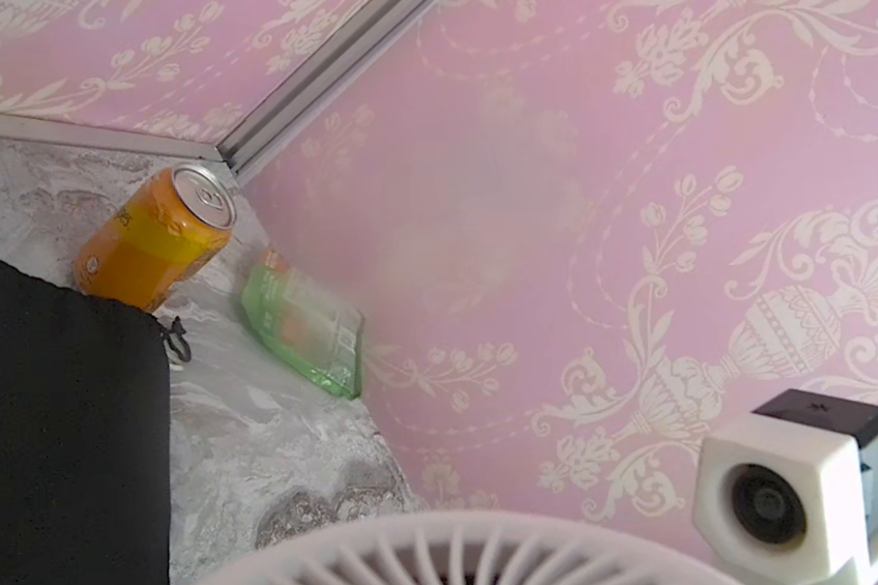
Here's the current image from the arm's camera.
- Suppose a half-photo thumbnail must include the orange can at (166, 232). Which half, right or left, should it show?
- Left.
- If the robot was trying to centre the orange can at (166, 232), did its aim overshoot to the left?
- No.
